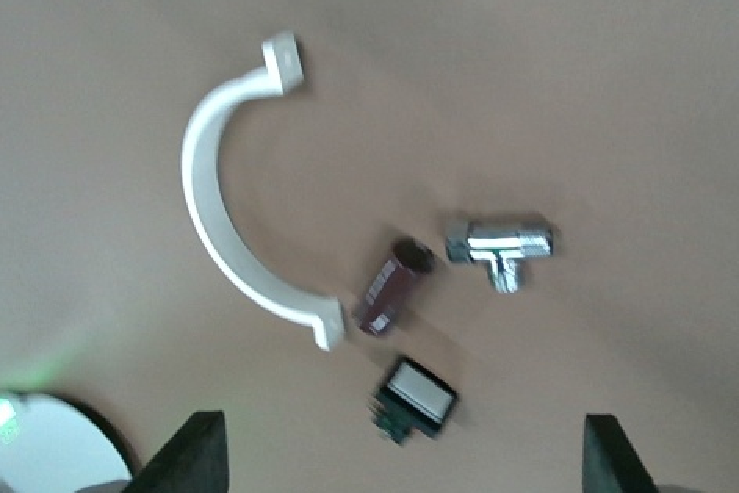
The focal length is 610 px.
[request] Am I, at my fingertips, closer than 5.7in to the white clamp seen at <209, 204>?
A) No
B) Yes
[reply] A
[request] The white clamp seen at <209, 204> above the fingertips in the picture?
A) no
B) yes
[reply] B
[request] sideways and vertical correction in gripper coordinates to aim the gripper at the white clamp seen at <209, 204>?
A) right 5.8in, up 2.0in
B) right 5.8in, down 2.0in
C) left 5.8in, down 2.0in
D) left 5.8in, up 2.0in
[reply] D
